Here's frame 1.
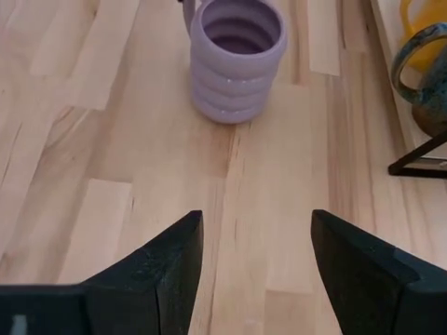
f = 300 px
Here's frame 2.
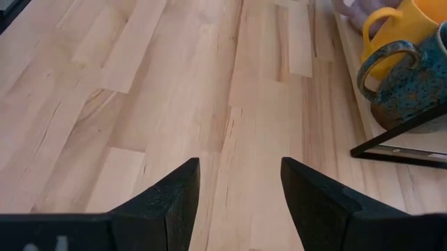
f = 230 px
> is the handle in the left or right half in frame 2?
right
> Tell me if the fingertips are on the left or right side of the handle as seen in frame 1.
left
